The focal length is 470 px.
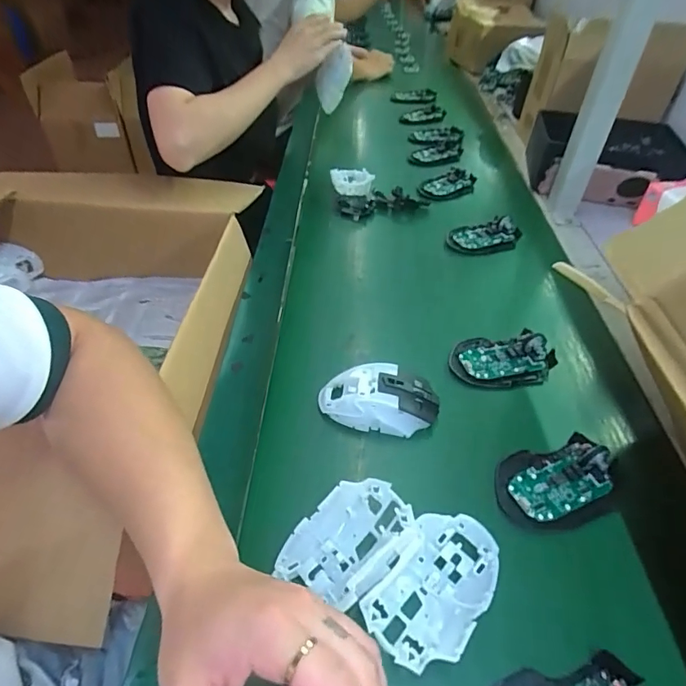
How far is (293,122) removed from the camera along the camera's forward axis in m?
1.20

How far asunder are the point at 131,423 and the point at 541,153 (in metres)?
0.81

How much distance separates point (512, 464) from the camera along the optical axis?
432mm

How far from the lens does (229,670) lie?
227 mm

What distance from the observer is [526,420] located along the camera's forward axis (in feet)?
1.75

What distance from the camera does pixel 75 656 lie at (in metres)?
0.37

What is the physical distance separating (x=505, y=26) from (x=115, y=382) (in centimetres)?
141.3

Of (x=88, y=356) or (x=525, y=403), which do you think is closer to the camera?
(x=88, y=356)

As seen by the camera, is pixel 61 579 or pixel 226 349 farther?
pixel 226 349

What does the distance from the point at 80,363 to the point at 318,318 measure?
0.51 m

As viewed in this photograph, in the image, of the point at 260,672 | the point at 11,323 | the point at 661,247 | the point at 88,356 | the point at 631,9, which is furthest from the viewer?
the point at 631,9

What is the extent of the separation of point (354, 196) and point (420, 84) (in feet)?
2.24

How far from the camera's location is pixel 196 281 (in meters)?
0.74

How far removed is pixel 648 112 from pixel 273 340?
817mm

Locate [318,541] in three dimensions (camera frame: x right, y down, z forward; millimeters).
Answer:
(-20, 154, 366)

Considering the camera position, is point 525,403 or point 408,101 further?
point 408,101

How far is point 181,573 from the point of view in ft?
0.91

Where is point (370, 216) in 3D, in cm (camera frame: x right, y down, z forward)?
(4.3, -20.7, 77.2)

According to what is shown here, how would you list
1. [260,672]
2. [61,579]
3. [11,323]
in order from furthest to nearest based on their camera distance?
[61,579]
[11,323]
[260,672]

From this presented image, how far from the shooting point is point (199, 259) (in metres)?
0.76

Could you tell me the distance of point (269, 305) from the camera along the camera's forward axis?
59.7 centimetres

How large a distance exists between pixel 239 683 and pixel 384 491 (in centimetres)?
17.2

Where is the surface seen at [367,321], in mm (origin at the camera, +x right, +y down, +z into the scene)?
(40, -37, 796)
